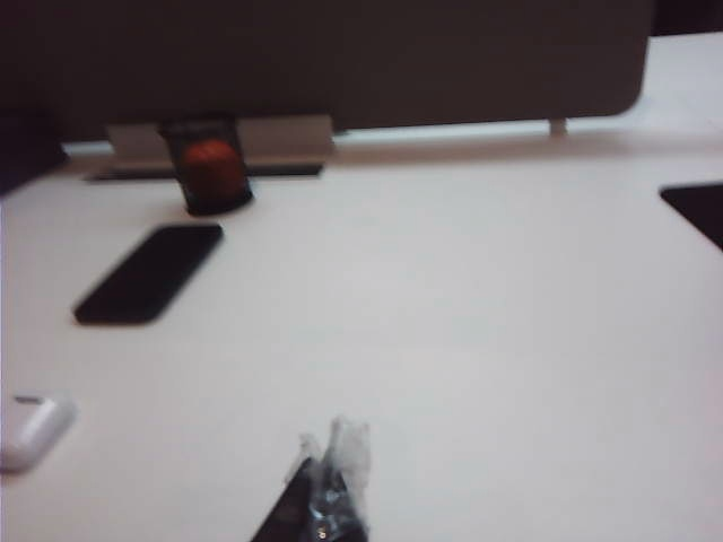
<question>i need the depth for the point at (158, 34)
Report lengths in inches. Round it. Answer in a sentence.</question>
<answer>The range from the camera to the point at (158, 34) is 29 in.</answer>
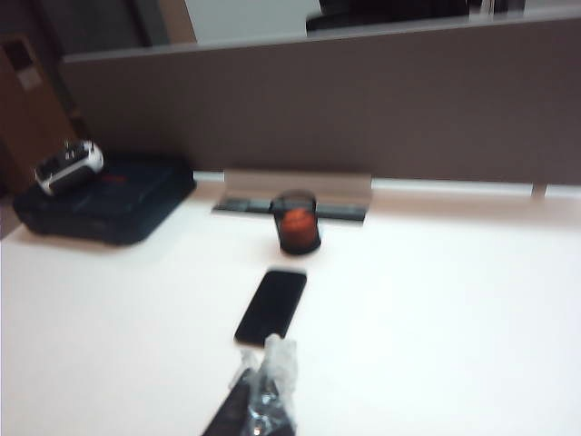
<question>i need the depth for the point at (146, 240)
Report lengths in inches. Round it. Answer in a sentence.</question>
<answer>The range from the camera to the point at (146, 240) is 37 in.</answer>
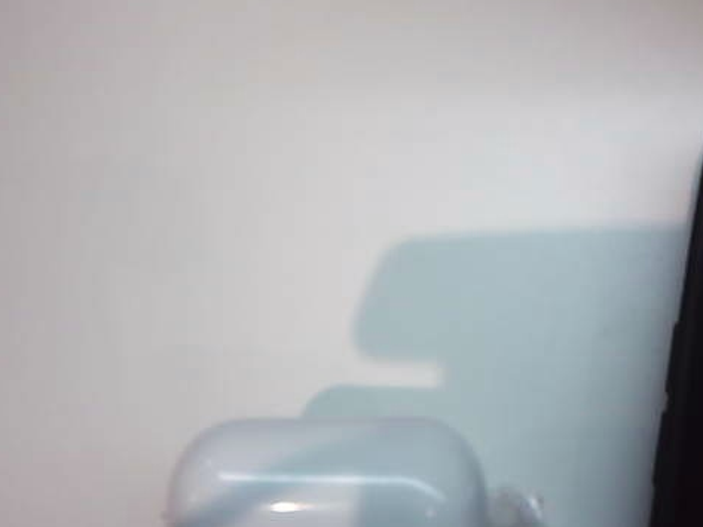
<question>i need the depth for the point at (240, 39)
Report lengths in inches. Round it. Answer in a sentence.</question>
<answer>The range from the camera to the point at (240, 39) is 7 in.</answer>
